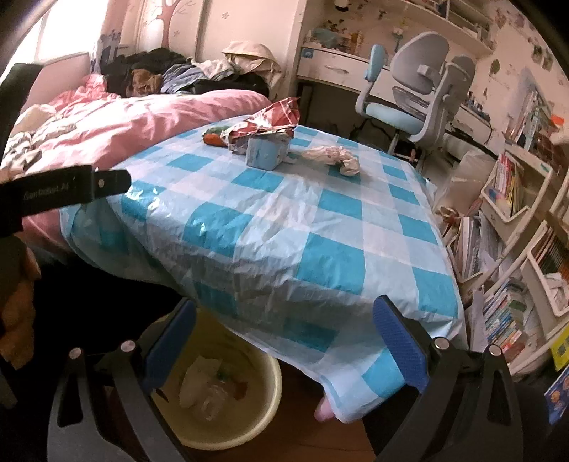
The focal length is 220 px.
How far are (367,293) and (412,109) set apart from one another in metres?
0.860

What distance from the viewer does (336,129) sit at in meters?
1.475

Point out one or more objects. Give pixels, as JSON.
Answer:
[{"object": "bin", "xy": [249, 419]}]

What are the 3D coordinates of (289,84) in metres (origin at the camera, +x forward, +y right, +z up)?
(0.938, 0.026, 0.808)

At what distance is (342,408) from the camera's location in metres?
0.193

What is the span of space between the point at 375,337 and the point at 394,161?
44.2cm

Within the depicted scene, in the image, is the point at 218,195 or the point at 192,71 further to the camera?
the point at 192,71

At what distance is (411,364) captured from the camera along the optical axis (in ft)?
0.214

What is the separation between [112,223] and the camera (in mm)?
244

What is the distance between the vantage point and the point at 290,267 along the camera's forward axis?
17.6 centimetres

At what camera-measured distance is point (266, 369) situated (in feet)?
0.948

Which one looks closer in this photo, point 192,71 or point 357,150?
point 357,150

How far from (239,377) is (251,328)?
0.266 m

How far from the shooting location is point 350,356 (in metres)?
0.213

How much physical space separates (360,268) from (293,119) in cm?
21.2

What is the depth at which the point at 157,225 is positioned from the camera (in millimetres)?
198

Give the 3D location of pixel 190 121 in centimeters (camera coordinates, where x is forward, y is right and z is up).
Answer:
(41.2, -21.3, 26.7)

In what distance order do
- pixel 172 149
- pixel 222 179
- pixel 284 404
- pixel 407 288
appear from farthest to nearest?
1. pixel 284 404
2. pixel 172 149
3. pixel 222 179
4. pixel 407 288
